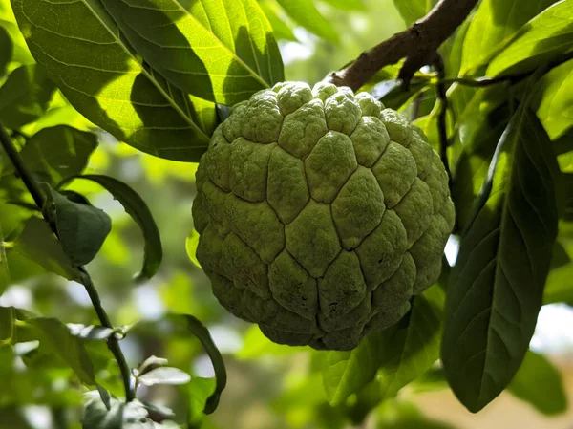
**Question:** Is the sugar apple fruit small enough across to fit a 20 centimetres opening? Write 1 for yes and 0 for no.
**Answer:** 1

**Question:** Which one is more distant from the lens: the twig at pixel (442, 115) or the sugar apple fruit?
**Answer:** the twig

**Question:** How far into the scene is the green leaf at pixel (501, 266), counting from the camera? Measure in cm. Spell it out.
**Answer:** thirty-four centimetres

